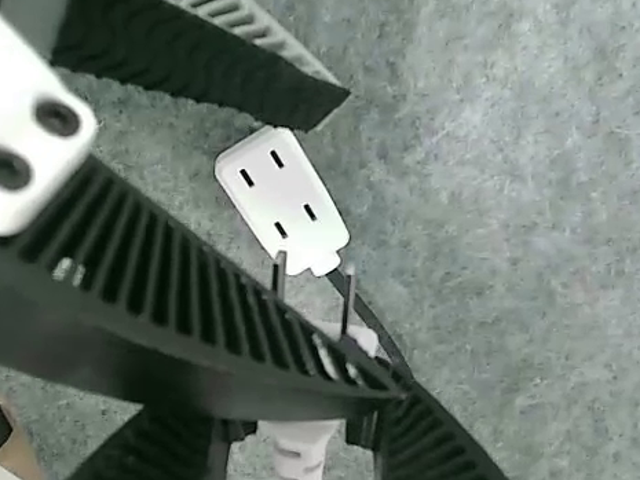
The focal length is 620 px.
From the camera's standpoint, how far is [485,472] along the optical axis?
9.3 cm

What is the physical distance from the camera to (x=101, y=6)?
0.123m

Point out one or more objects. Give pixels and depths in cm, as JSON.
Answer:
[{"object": "small white outlet socket", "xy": [282, 201], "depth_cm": 22.2}, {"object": "white two-prong plug", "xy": [297, 466], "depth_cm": 12.2}]

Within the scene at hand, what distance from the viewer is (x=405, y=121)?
0.236m

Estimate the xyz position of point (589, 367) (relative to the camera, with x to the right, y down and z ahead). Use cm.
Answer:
(12.0, 5.7, 27.3)

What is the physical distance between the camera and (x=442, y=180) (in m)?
0.243

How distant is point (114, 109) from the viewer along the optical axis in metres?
0.223

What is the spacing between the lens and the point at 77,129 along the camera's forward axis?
0.083m

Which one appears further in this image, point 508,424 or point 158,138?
point 508,424

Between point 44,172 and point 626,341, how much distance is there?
0.264 metres

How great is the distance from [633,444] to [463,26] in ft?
0.682

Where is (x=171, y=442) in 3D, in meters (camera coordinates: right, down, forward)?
(-0.024, 0.033, 0.100)

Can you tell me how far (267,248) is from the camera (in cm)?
22.7

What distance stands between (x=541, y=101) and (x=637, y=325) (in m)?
0.111

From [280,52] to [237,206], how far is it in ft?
0.285

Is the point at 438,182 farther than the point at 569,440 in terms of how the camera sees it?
No

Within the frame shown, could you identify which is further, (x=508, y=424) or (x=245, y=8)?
(x=508, y=424)

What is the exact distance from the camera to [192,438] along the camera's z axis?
0.102 metres
